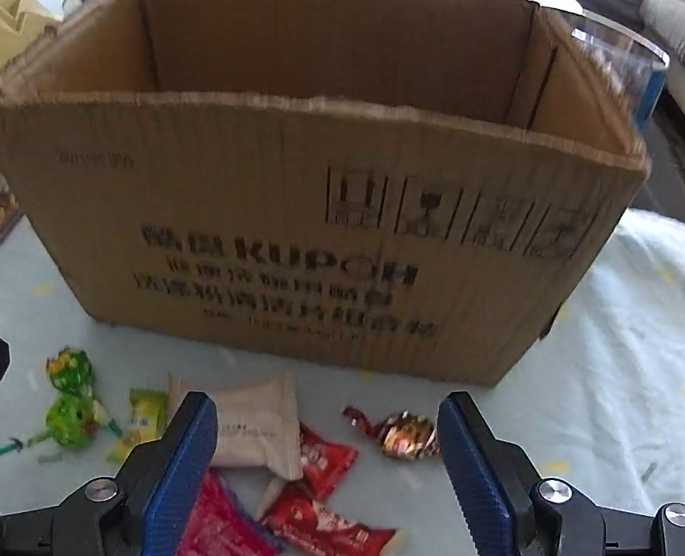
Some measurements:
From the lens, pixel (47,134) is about 0.125 m away.
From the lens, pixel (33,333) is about 0.227 m away.
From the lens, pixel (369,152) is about 0.117 m away.
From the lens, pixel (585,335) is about 0.247 m away.
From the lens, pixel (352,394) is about 0.221 m away.
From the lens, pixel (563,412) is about 0.218 m away.
